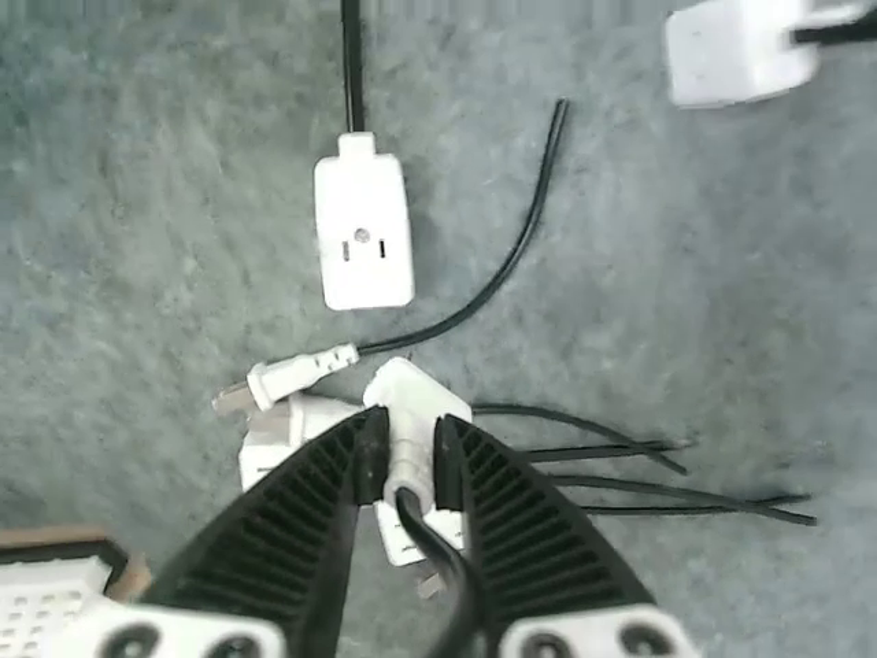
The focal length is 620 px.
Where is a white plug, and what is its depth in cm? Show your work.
Location: (361, 204)
Endpoints: (356, 133), (369, 308)
Span in pixels = sqrt((369 - 356)^2 + (308 - 133)^2) = 175 px
Actual span: about 5.6 cm
Distance from the camera = focal length * actual span / span in pixels = 620 * 5.6 / 175 = 19.8 cm
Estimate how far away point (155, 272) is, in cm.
22.0
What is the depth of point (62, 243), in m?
0.214
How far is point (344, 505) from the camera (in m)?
0.105
